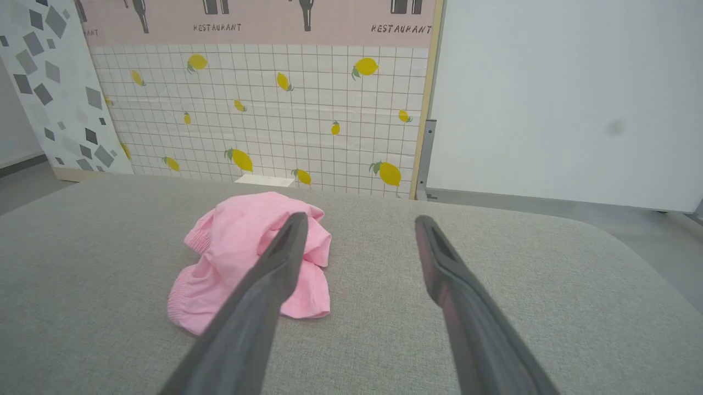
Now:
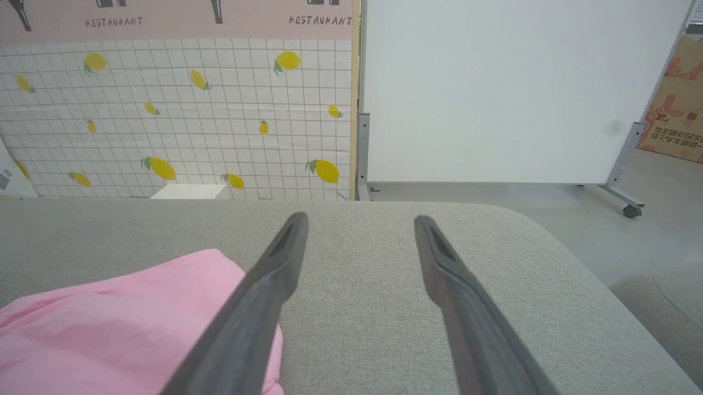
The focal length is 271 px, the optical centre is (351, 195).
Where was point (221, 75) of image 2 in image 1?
[303, 78]
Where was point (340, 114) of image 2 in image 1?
[410, 119]
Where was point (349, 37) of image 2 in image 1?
[426, 45]
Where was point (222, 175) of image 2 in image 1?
[292, 170]
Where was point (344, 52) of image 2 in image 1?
[421, 59]
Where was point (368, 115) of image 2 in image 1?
[434, 121]
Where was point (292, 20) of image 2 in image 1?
[374, 28]
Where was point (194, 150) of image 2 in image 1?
[271, 145]
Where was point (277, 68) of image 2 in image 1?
[354, 73]
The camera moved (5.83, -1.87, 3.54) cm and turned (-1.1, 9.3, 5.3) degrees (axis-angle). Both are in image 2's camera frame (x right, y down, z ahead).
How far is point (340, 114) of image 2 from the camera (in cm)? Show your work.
In image 1: (410, 119)
Lens distortion: small
Corrected for the turn = (410, 119) rotated by (1.1, -9.3, -5.3) degrees = (358, 112)
Disparity in x = 358 - 340 = 18 px
Pixels from centre = 358 - 351 = 7 px
Depth = (focal length × move right - pixels from centre × move ahead) / disparity = (271 × 5.83 - 7 × 3.54) / 18 = (1579.93 - 24.78) / 18 = 1555.15 / 18 = 86.4 cm
